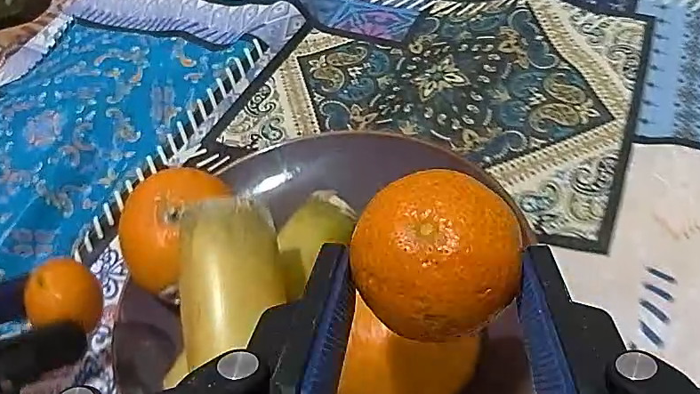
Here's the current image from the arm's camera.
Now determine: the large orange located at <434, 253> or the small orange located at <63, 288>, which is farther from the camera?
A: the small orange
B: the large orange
A
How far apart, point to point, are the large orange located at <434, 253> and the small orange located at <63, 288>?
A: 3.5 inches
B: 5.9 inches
B
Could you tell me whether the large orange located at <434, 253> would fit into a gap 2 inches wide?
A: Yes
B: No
A
